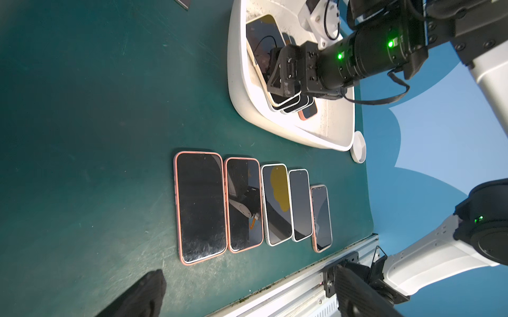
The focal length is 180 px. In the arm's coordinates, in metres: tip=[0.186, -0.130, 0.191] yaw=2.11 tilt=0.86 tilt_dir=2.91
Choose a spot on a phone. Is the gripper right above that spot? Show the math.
Phone: at (200, 199)
Where the gripper would land: (165, 225)
Error right in the image: about 0.044 m
Error up in the image: about 0.029 m
Image right, in the arm's axes = (cos(yaw), sin(yaw)) = (cos(2.11), sin(2.11)) = (-0.513, 0.858)
Image up, in the arm's axes = (-sin(yaw), cos(yaw)) = (-0.858, -0.513)
Move = error right * image right + error up * image up = 0.044 * (-0.513, 0.858) + 0.029 * (-0.858, -0.513) = (-0.047, 0.023) m
New position = tip + move = (0.186, -0.130) + (-0.047, 0.023) = (0.139, -0.107) m
Length of the move = sqrt((-0.047)^2 + 0.023^2) = 0.052 m
Lined up (within 0.02 m)? 0.052 >= 0.02, so no
